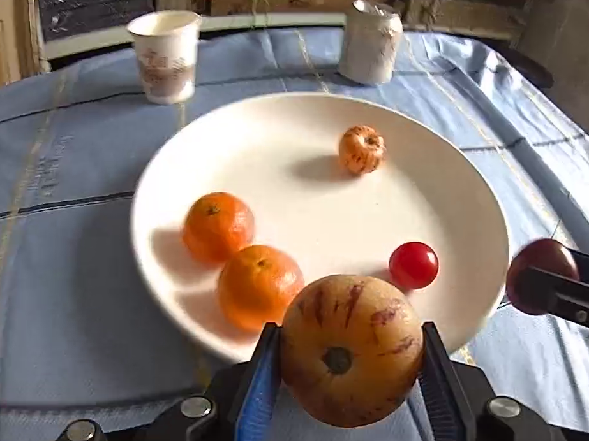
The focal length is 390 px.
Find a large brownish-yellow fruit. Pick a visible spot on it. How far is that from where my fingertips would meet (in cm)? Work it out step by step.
Where the fingertips would meet: pixel (348, 339), depth ≈ 13.1 cm
Large brownish-yellow fruit: pixel (352, 333), depth ≈ 10.2 cm
Ahead = object depth - fingertip depth = 10.2 - 13.1 = -2.9 cm
Right of the fingertips ≈ 0.1 cm
Down from the fingertips ≈ -0.9 cm
Total distance = √(ahead² + right² + down²) = √((-2.9)² + 0.1² + (-0.9)²) = 3.0 cm
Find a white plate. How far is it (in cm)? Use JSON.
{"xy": [263, 149], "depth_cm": 31.3}
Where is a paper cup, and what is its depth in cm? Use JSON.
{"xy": [164, 37], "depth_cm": 30.0}
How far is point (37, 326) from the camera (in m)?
0.188
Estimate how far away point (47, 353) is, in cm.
18.0
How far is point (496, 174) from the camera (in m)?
0.367
